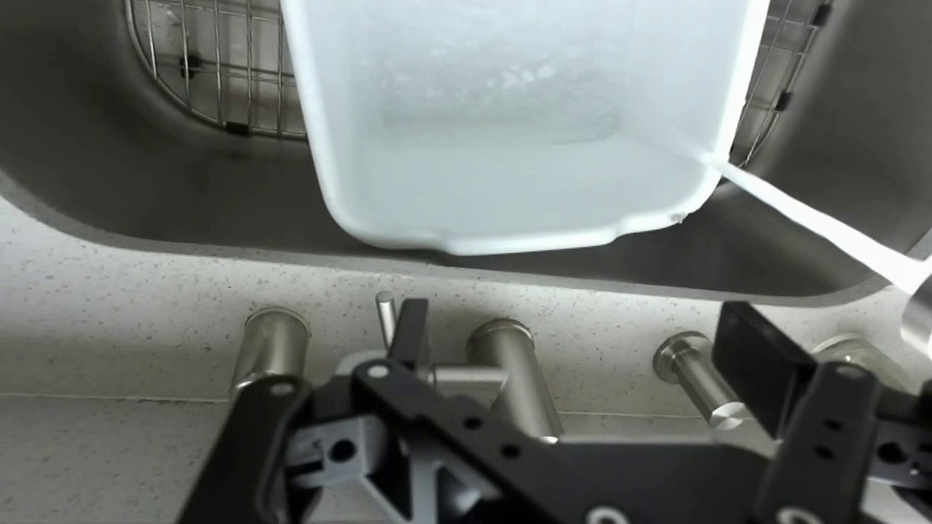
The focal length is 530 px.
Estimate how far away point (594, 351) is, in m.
0.438
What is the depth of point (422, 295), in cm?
38.9
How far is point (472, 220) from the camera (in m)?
0.414
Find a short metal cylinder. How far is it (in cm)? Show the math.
Pixel: (277, 332)
Edges: (240, 349), (304, 362)
Size in pixels = √((304 - 240)² + (362 - 349)²) = 65 px
Physical size ≈ 4.2 cm
Depth = focal length · physical size / size in pixels = 530 · 4.2 / 65 = 34.2 cm
